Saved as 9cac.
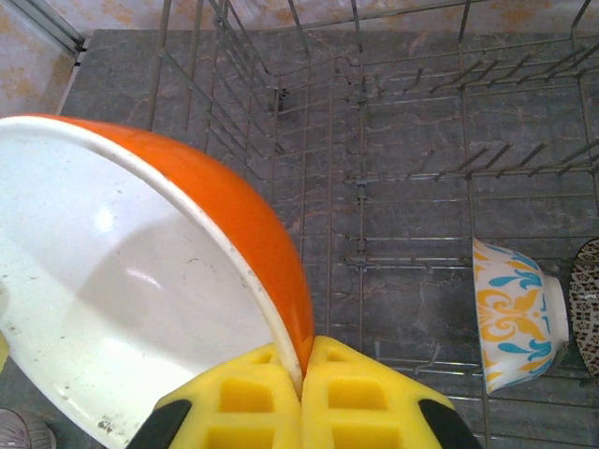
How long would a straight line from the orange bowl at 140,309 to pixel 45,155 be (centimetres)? 7 centimeters
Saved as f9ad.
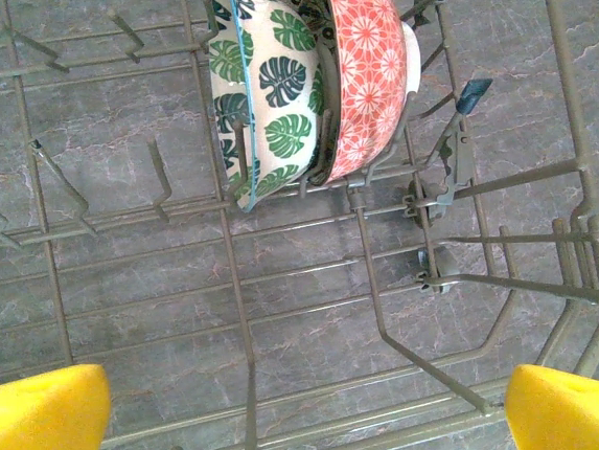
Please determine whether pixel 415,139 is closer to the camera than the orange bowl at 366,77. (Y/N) N
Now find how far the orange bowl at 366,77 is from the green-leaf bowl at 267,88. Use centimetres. The distance is about 4 centimeters.
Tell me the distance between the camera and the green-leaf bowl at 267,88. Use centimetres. The green-leaf bowl at 267,88 sits about 17 centimeters away.
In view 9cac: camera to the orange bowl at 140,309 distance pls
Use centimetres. Estimated at 14 centimeters.
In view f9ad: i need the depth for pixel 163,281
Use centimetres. 29 centimeters, roughly.
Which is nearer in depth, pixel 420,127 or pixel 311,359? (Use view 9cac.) Pixel 311,359, I think.
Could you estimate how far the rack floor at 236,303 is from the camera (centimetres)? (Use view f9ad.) About 27 centimeters.
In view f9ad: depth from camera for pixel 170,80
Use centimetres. It's 30 centimeters away.
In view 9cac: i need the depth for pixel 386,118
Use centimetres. Looks like 45 centimeters.
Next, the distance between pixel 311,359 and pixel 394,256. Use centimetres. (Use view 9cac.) Roughly 33 centimeters.
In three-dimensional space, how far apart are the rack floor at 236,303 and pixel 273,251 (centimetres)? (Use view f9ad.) Best guess: 5 centimeters.
